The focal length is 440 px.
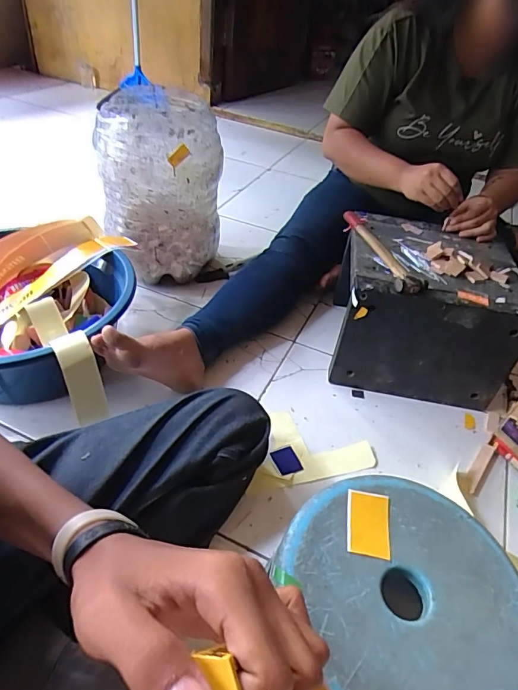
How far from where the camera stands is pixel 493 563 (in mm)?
415

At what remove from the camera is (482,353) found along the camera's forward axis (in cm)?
69.2

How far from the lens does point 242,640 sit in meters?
0.184

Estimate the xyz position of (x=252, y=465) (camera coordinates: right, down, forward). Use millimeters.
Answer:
(-9, 152, 554)

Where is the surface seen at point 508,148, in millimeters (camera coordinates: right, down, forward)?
(526, -416, 933)

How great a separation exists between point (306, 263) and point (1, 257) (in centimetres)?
57.4

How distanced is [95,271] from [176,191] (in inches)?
8.39

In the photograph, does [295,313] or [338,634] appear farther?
[295,313]

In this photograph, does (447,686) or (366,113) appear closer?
(447,686)

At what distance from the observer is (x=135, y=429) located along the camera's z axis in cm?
53.1

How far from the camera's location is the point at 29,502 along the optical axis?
292 mm

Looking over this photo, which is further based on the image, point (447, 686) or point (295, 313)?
point (295, 313)

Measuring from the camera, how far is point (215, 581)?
0.650 feet

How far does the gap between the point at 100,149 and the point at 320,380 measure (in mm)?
578

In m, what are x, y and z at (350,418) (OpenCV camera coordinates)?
(0.153, 0.122, 0.736)

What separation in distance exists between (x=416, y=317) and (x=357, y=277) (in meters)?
0.108

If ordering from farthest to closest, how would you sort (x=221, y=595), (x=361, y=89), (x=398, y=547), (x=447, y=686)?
(x=361, y=89)
(x=398, y=547)
(x=447, y=686)
(x=221, y=595)

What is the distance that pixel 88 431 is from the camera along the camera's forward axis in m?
0.526

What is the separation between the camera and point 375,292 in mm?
656

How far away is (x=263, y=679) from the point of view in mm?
175

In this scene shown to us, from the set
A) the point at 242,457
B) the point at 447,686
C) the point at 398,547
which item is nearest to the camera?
the point at 447,686

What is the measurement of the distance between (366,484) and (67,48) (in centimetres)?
234.5

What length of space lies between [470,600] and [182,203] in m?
0.742
